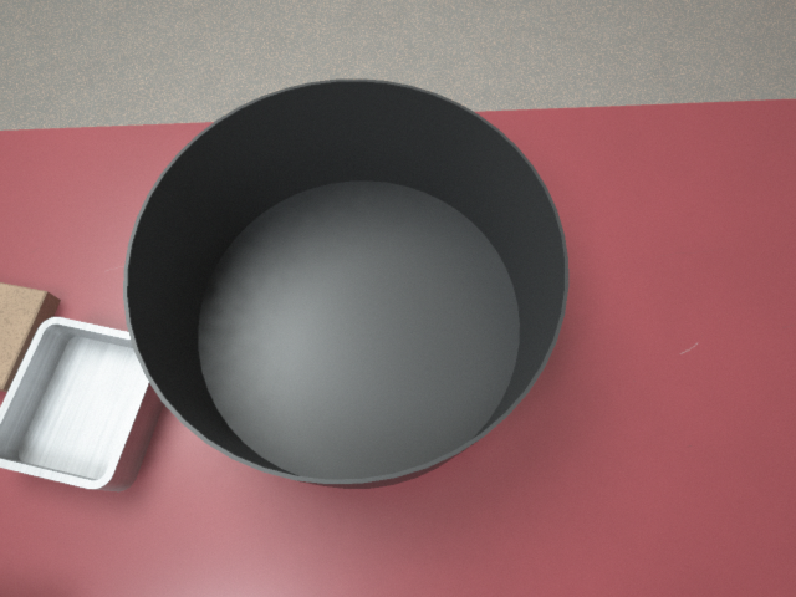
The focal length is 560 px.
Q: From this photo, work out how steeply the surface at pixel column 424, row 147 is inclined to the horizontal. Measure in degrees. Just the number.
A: 88
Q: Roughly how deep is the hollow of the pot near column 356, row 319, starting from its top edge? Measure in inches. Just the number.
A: 3.1
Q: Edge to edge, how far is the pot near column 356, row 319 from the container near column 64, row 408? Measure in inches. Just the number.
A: 0.4
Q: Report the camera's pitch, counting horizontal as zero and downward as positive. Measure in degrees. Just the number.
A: 68
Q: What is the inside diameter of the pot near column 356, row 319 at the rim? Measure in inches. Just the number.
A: 6.9
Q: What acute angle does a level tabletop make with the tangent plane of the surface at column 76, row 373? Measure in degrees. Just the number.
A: 0
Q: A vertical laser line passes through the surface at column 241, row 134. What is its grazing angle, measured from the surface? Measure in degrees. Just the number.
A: 2
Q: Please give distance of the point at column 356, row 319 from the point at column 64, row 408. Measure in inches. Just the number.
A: 6.1
